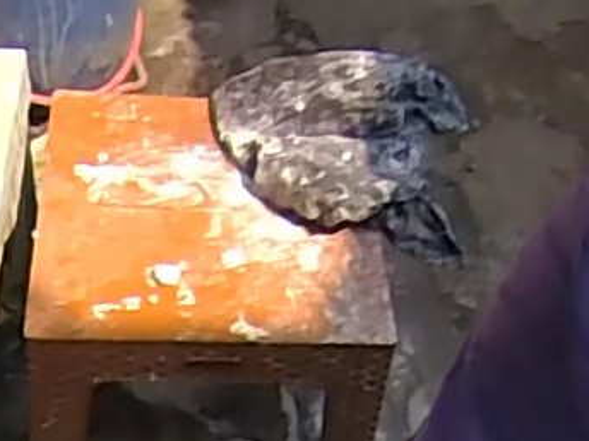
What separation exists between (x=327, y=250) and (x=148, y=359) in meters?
0.275

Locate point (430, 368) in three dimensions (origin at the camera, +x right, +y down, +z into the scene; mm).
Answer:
(240, 261, 1806)

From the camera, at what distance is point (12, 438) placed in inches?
64.33

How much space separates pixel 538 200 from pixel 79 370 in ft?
3.635

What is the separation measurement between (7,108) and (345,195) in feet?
1.521

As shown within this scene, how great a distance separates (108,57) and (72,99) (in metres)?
0.548

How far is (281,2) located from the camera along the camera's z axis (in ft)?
8.125

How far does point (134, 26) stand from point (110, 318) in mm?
957

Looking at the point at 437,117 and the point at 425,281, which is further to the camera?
the point at 425,281

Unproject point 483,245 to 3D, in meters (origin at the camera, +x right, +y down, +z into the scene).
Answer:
(0.360, 0.047, 1.961)

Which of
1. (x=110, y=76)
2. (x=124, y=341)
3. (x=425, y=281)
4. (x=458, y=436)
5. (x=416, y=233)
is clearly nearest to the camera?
(x=458, y=436)

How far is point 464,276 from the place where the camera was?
6.199 ft

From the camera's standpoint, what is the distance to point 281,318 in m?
1.258

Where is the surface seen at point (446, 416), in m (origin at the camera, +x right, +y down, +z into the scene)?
(0.058, 0.074, 0.387)

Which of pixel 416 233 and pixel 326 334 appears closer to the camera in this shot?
pixel 326 334

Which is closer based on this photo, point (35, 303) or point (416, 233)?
point (35, 303)

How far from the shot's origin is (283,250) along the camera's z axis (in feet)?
4.400

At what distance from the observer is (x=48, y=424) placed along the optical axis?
1351 mm

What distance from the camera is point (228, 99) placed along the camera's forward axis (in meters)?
1.468

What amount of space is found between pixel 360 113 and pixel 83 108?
404 millimetres

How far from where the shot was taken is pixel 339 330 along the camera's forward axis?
1.252 meters

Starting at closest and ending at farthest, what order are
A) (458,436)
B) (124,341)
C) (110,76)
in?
1. (458,436)
2. (124,341)
3. (110,76)

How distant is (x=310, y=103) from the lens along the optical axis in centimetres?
144.6
